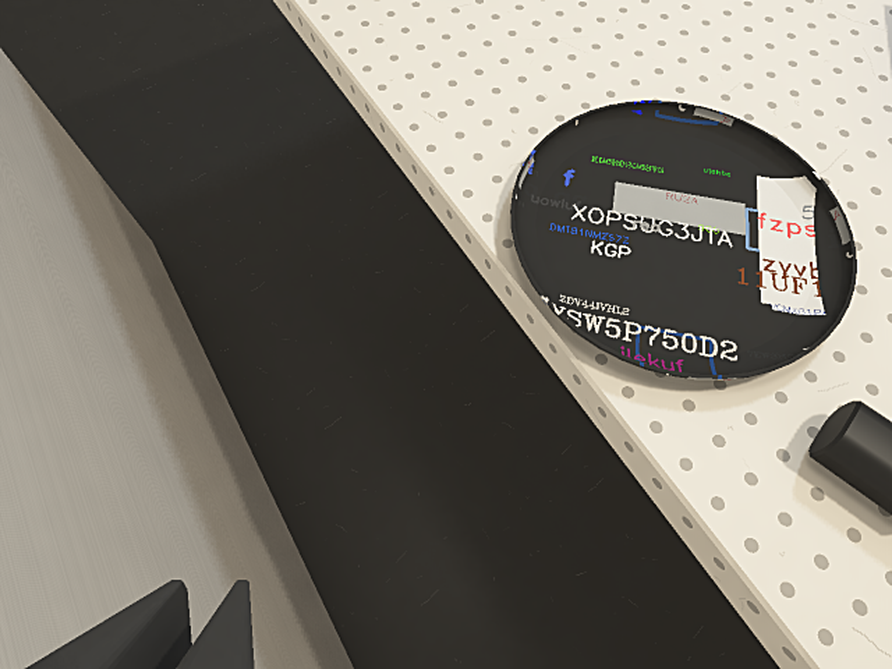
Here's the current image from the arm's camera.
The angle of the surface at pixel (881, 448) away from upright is 89°.
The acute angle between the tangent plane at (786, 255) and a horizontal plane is 0°.
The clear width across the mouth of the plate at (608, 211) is 17.7 cm.
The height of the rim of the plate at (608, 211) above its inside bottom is 1.0 cm.
